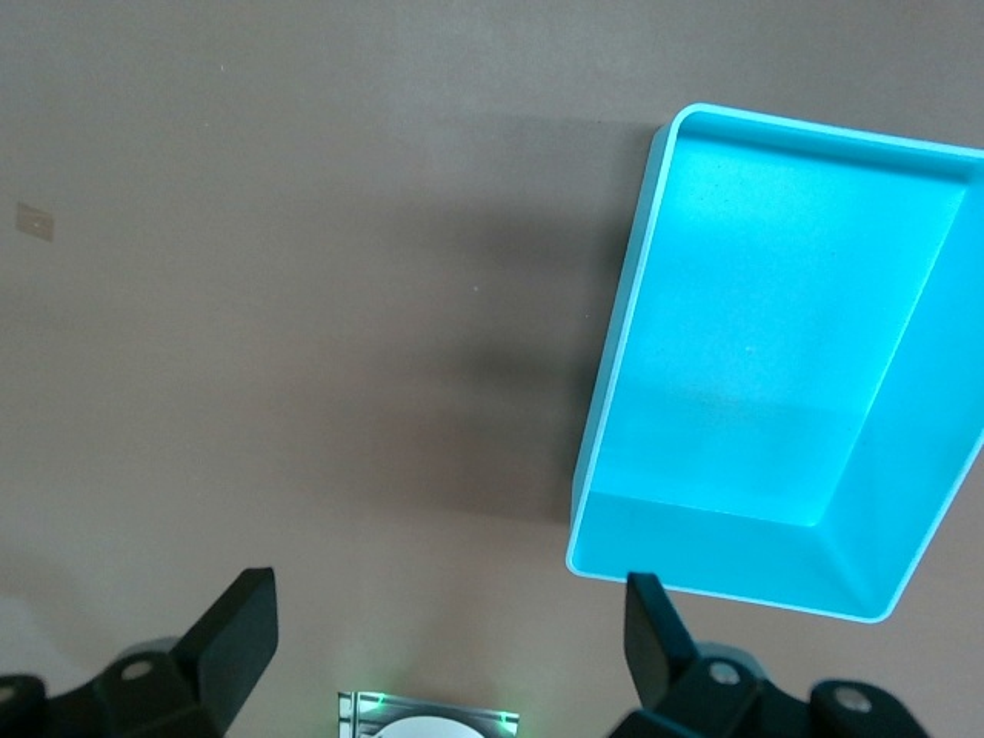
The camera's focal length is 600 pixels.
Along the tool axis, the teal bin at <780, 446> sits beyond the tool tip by 12.7 in.
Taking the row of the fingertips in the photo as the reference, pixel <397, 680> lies below it.
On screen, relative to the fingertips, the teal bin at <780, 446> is higher.
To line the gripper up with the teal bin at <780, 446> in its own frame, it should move 9.8 in to the right and 1.6 in down.
